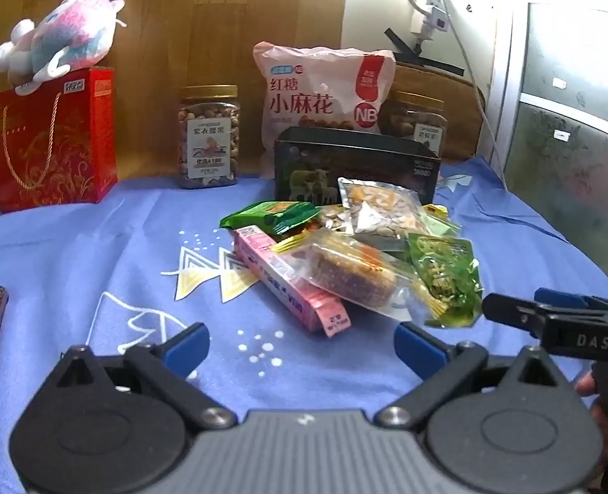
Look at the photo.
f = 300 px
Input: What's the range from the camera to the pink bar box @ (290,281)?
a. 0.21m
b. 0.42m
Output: a.
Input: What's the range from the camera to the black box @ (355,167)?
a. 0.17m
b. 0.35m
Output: b.
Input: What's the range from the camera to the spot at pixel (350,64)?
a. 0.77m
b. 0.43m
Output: b.
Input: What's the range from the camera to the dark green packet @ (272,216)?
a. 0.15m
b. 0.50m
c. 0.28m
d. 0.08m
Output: c.
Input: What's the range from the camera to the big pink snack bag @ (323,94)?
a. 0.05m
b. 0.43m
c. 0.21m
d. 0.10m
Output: b.
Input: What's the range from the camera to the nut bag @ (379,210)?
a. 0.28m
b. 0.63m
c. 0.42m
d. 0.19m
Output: a.
